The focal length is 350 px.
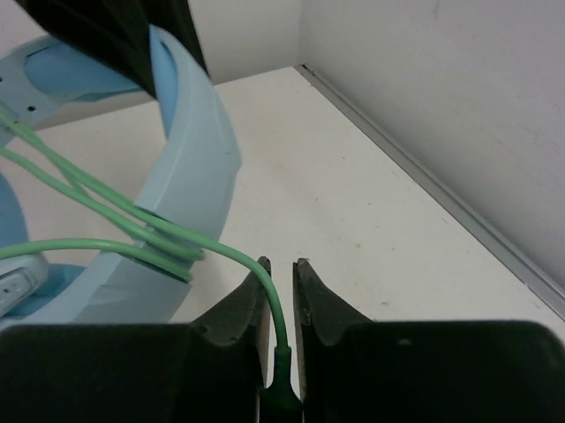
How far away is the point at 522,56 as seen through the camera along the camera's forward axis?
0.434 metres

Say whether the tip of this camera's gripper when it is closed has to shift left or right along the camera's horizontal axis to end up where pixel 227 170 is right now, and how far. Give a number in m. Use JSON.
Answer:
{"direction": "left", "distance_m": 0.023}

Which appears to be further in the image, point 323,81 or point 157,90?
point 323,81

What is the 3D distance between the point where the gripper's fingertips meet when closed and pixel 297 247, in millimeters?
325

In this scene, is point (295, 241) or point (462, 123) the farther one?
point (462, 123)

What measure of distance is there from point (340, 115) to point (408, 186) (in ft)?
0.680

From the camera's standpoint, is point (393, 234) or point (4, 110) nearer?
point (4, 110)

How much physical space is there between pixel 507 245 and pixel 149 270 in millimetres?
544

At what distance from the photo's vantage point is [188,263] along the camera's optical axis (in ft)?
0.411

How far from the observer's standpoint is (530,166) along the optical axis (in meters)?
0.470

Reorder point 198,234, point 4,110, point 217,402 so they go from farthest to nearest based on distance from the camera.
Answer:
point 4,110, point 198,234, point 217,402

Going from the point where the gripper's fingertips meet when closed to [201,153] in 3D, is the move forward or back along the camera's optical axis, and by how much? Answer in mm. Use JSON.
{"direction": "back", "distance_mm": 21}

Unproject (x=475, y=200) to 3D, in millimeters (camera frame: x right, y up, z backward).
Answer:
(306, 22, -559)

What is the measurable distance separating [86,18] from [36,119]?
0.090 m

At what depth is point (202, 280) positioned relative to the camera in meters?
0.436

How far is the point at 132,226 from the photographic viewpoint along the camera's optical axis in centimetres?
10.9

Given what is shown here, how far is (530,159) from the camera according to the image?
1.533ft

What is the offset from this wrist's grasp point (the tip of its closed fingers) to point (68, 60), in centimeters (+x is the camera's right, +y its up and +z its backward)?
(-11.9, 10.8, -4.1)

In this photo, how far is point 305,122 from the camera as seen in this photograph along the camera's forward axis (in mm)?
650

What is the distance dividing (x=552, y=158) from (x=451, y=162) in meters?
0.152

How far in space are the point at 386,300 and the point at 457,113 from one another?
0.322 metres

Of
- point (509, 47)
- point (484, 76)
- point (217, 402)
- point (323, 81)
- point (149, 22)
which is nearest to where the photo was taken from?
point (217, 402)

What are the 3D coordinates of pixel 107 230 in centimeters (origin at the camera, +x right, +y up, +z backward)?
(-24.9, -2.3, -47.8)

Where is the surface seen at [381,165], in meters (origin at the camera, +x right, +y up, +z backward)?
(0.160, 0.082, -0.586)

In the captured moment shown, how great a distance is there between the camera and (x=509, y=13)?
43.1 cm

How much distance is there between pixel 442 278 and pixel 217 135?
0.406 meters

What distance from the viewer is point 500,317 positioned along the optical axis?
420 mm
